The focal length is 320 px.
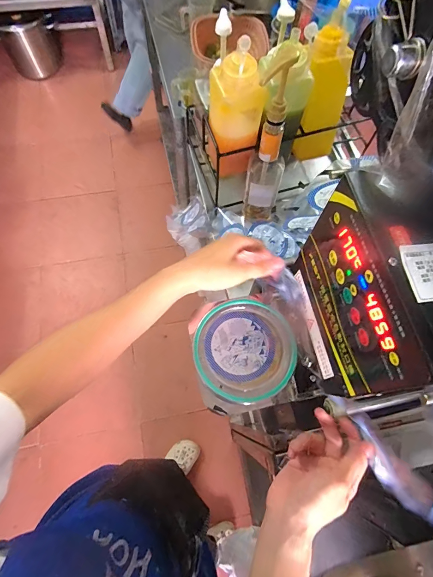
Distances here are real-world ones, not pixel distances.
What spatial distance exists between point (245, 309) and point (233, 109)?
32.8cm

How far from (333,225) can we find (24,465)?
1.428 metres

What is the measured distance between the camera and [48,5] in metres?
1.883

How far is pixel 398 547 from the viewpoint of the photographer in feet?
1.352

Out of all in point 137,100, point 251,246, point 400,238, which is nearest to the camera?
point 400,238

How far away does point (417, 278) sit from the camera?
0.243 m

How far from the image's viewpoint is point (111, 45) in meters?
2.007

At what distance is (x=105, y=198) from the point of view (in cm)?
168.5

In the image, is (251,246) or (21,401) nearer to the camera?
(21,401)

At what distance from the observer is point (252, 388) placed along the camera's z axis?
0.441 metres

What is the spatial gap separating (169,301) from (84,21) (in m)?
2.532

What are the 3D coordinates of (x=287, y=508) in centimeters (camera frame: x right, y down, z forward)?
(7.6, 23.4, 33.9)

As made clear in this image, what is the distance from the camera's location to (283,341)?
1.494 ft

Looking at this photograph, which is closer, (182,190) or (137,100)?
(182,190)

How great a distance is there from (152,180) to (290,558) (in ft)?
6.885

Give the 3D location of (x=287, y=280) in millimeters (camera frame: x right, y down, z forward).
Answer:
(100, -11, 448)

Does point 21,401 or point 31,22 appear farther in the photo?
point 31,22

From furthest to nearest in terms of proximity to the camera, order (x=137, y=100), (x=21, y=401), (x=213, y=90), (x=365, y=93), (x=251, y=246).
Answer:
(x=137, y=100), (x=213, y=90), (x=251, y=246), (x=21, y=401), (x=365, y=93)

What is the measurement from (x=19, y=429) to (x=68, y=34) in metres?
2.584

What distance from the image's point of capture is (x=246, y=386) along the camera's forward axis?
441mm

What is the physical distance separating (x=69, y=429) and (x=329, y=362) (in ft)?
4.163

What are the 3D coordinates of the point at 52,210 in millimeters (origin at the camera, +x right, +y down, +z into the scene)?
(-829, -394, 1613)

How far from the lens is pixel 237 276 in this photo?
397 millimetres
